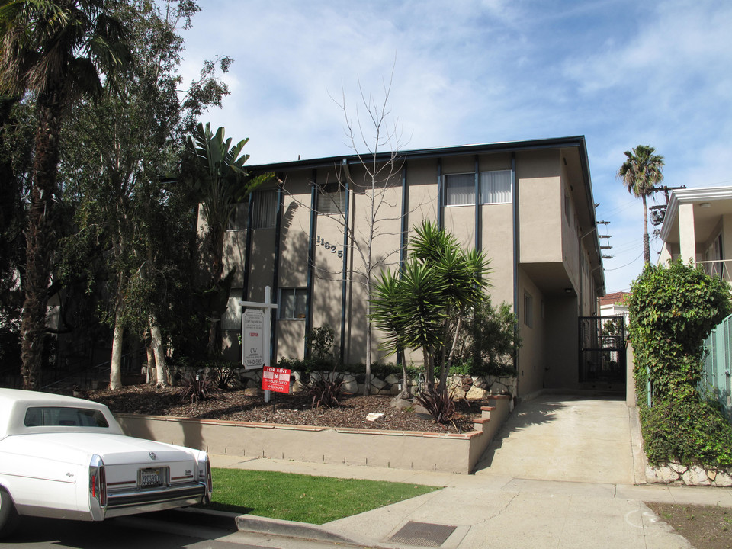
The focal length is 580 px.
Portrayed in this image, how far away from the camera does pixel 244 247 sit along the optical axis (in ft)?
59.3

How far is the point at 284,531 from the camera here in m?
6.60

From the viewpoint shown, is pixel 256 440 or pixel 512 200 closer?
pixel 256 440

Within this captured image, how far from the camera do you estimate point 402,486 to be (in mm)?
8703

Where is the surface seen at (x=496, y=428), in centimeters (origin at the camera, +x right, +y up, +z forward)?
(266, -314, 1191)

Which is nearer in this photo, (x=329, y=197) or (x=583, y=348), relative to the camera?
(x=329, y=197)

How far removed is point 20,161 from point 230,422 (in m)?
10.6

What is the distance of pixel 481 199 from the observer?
15.7m

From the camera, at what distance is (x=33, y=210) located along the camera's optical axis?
11102 mm

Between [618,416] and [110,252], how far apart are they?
44.5ft

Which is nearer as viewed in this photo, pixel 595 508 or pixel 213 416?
pixel 595 508

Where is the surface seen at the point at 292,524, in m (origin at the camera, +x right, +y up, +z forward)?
(-0.83, -2.83, 6.58)

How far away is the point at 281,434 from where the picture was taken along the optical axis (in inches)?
440

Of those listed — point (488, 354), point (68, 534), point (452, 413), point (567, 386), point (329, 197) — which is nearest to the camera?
point (68, 534)

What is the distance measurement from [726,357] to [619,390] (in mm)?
10973

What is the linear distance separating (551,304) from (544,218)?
280 inches

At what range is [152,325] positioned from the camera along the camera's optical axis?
597 inches

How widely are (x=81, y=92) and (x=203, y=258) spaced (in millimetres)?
6559

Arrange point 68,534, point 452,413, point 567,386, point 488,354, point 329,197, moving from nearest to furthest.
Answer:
point 68,534 < point 452,413 < point 488,354 < point 329,197 < point 567,386

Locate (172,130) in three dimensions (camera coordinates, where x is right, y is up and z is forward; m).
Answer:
(-5.49, 4.08, 16.55)

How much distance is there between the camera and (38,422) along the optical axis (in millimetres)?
6586

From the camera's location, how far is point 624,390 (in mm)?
19438

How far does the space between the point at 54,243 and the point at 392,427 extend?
825 cm
